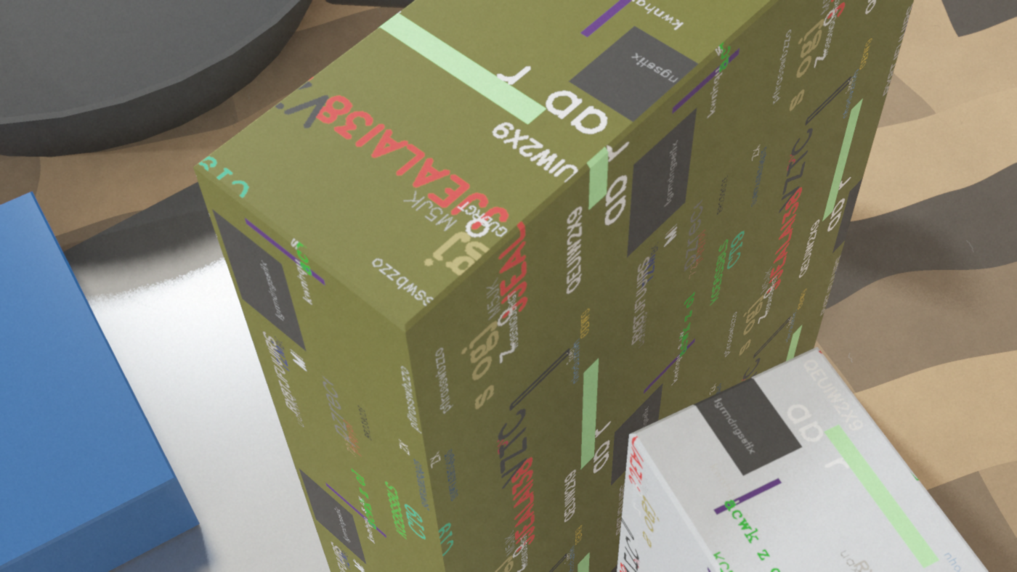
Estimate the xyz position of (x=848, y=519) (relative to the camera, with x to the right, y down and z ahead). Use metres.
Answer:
(0.057, 0.039, 0.226)

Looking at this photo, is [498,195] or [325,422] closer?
[498,195]

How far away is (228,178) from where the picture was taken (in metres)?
0.237

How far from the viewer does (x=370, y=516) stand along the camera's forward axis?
0.311 meters

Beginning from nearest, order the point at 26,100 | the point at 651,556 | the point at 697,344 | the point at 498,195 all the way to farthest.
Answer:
the point at 498,195 < the point at 651,556 < the point at 697,344 < the point at 26,100

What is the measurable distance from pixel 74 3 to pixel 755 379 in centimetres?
40.6

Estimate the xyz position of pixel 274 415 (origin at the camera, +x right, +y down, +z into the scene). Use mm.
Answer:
(-77, 43, 444)

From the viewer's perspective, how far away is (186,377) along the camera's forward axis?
0.453m

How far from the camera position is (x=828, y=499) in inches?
8.98

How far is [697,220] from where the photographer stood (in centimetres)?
29.4

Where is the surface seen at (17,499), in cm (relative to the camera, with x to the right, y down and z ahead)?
(-14.3, 6.2, 39.4)

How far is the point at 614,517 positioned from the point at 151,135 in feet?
0.813

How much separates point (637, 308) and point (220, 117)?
0.901 ft

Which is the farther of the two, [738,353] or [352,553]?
[738,353]

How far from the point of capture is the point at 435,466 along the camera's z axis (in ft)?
0.848

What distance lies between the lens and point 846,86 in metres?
0.321

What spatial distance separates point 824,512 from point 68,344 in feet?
0.905

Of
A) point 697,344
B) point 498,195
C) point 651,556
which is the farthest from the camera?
point 697,344

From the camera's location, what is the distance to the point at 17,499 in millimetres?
394

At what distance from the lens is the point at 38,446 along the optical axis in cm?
40.4

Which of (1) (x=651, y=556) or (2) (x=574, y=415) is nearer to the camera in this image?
(1) (x=651, y=556)

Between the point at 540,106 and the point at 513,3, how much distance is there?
27 mm

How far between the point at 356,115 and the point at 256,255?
0.031m
